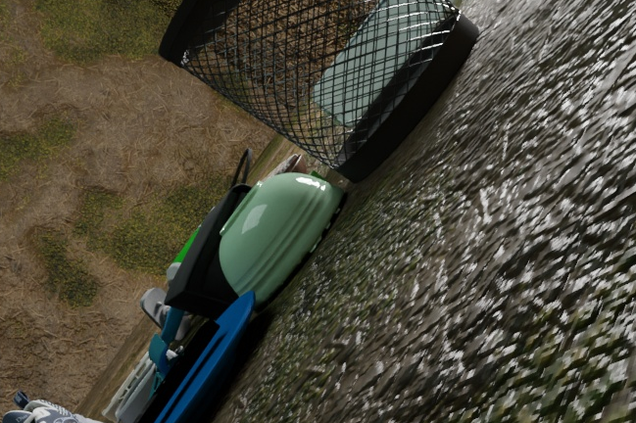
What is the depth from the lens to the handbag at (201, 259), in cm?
105.4
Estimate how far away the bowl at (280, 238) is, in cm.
89.5
